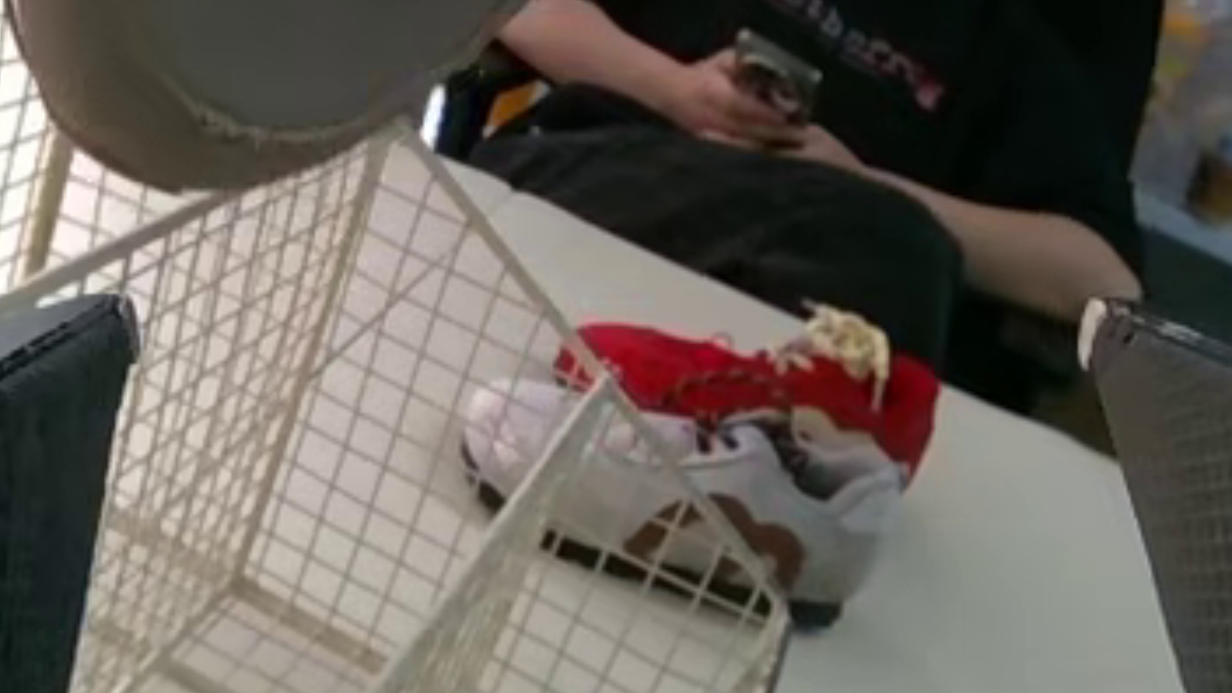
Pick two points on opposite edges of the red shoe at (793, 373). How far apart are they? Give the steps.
True size ≈ 15.4 cm
Endpoints: (593, 325), (937, 408)
Apparent size = √((937 - 593)² + (408 - 325)²) = 354 px
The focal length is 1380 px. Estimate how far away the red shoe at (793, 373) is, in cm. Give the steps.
Distance from the camera = focal length · true size / apparent size = 1380 · 15.4 / 354 = 60.0 cm
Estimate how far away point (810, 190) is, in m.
0.909
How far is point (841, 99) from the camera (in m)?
1.244
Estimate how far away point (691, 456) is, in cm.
51.3
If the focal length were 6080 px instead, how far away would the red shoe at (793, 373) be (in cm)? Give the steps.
Distance from the camera = focal length · true size / apparent size = 6080 · 15.4 / 354 = 264.5 cm
